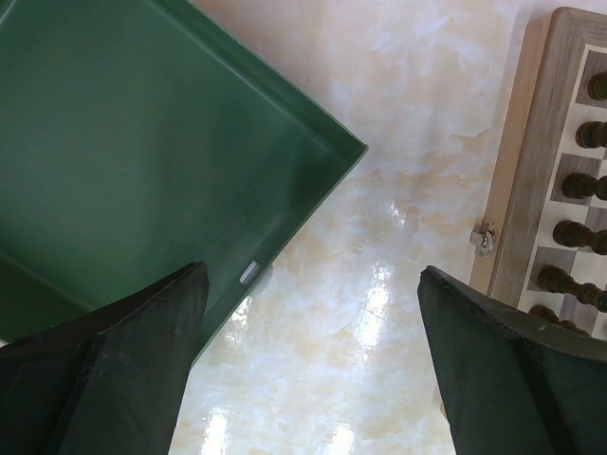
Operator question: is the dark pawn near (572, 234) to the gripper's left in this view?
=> No.
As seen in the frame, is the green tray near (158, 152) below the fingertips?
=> No.
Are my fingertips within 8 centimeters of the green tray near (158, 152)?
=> No.
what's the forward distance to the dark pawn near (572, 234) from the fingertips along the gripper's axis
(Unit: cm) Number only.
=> 6.7
